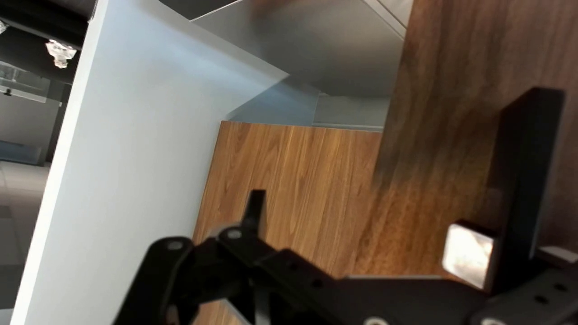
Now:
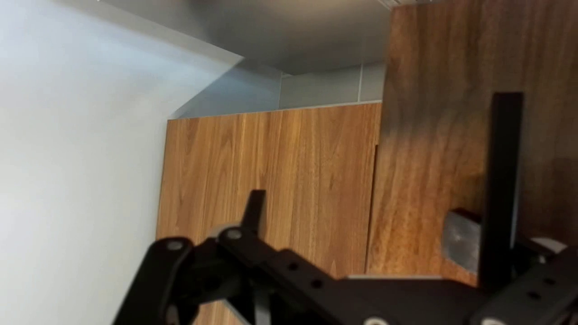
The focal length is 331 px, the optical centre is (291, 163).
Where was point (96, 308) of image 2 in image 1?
hidden
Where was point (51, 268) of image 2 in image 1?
[114, 230]
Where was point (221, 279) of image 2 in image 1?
on the gripper
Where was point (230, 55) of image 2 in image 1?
[279, 71]
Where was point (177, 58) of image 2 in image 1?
[236, 69]
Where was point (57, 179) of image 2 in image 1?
[130, 158]
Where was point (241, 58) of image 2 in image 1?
[287, 74]
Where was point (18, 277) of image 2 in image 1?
[90, 233]
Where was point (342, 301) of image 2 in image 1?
on the gripper
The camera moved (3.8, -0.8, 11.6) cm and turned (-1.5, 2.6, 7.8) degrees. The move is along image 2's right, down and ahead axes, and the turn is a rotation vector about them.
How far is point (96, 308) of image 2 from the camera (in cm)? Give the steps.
Same point in image 1: hidden, so can't triangulate
Depth by eye ≈ 68.1 cm
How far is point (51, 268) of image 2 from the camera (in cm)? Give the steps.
Same point in image 1: (114, 230)
Lens distortion: small
Without the rotation = (114, 230) rotated by (1.5, -2.6, -7.8) degrees = (106, 247)
Disparity in x = 106 - 51 = 55 px
Pixels from centre = 106 - 291 = -185 px
Depth = (focal length · move right - pixels from centre · move ahead) / disparity = (331 · 3.8 - (-185) · 11.6) / 55 = (1257.8 - (-2146)) / 55 = 3403.8 / 55 = 61.9 cm
